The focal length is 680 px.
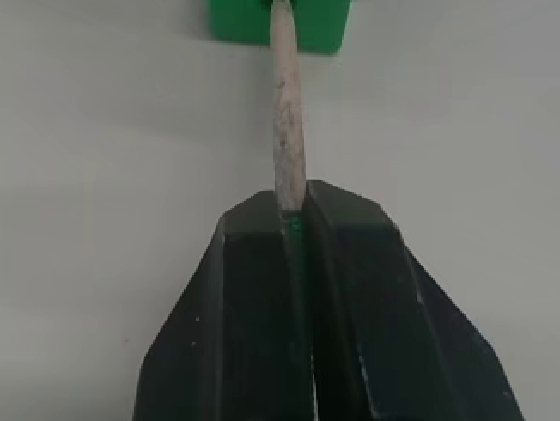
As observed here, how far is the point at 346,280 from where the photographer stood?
70 millimetres

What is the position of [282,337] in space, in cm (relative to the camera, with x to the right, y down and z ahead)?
(0.0, 1.2, 6.5)

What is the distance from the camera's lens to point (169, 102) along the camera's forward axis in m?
0.128

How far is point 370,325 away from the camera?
0.066 m

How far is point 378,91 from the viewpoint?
0.444ft

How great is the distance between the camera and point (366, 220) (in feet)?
0.258

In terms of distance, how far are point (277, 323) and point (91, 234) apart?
57 mm

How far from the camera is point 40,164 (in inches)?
4.69

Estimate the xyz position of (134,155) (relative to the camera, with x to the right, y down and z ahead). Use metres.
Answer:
(-0.027, -0.010, 0.122)

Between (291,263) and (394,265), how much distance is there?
11 mm

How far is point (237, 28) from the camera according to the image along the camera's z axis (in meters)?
0.132

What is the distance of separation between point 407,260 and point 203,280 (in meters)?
0.022

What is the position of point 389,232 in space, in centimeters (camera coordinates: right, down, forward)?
(1.2, 0.2, 7.6)

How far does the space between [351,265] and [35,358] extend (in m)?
0.054

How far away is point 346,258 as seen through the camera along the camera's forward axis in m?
0.072

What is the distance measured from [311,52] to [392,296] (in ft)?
0.259

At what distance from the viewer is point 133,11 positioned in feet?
0.445
